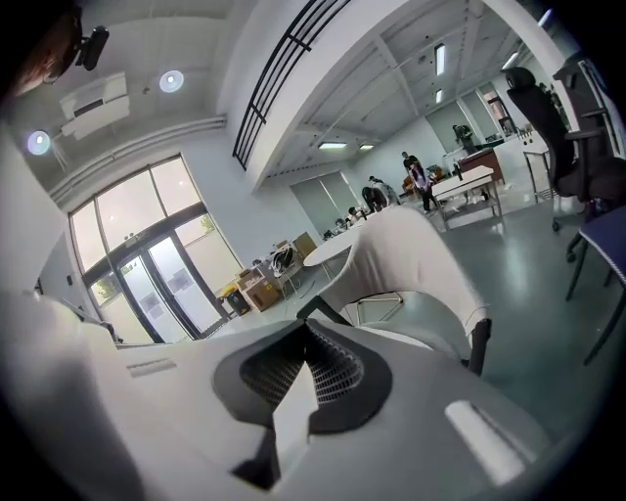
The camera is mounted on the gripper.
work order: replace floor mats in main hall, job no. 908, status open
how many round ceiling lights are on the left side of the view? two round lights
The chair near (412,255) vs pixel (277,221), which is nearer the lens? chair near (412,255)
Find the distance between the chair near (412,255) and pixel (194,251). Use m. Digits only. 3.88
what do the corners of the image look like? dark and rounded off
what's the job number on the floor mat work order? job no. 908
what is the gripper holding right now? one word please nothing
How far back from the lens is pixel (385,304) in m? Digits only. 1.06
